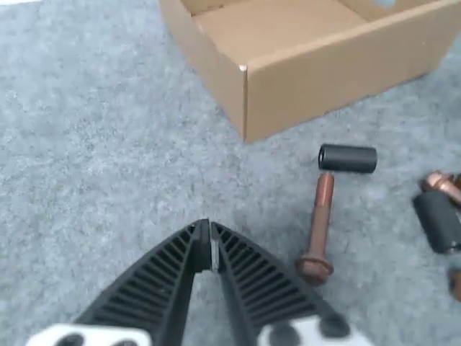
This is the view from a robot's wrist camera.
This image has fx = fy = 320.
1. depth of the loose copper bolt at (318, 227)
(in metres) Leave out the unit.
0.190
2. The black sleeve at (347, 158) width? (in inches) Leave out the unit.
0.7
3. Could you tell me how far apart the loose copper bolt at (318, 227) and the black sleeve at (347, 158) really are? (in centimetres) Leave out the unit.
5.3
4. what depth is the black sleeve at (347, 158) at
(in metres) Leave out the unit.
0.212
